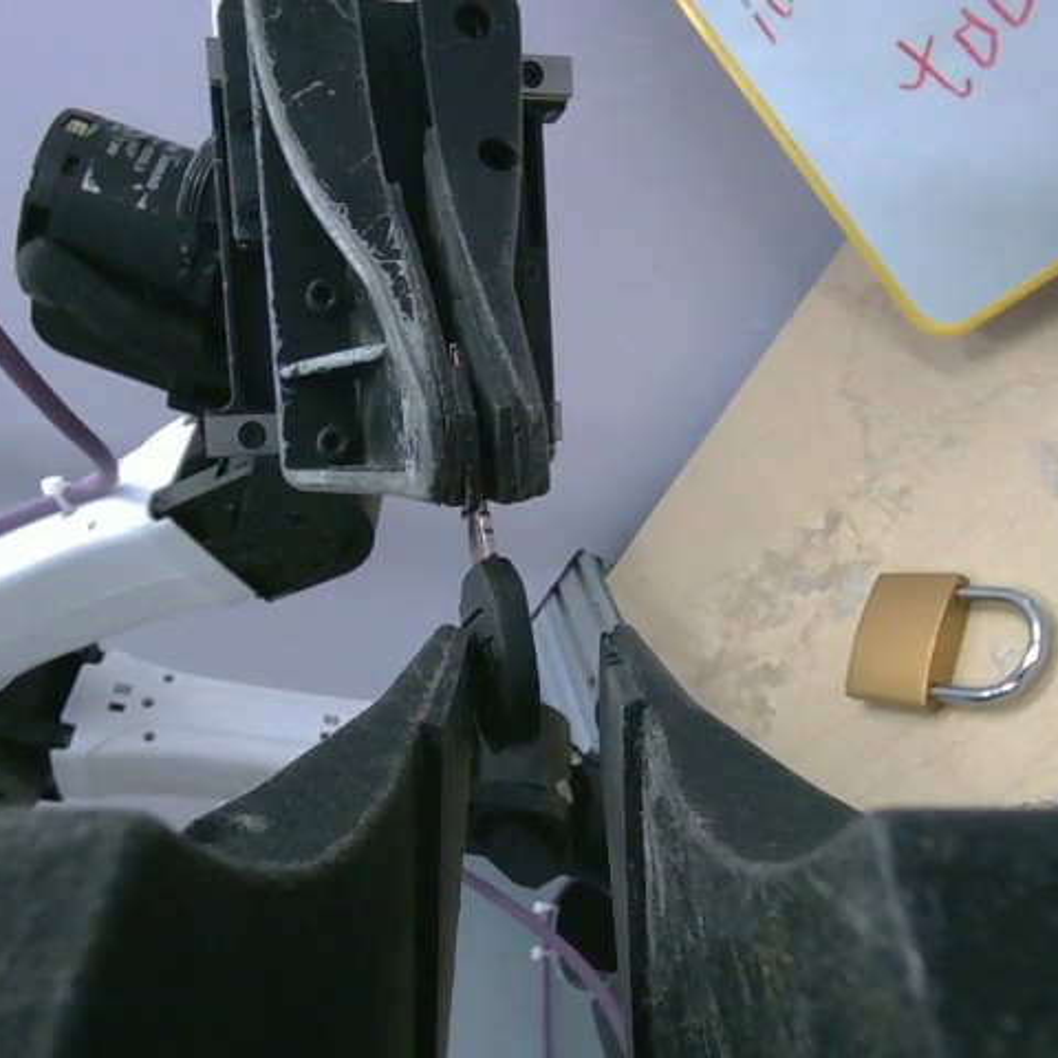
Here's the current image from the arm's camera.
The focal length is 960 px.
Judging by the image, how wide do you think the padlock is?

6.2 cm

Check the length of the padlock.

9.1 cm

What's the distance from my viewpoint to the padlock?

45.9 cm

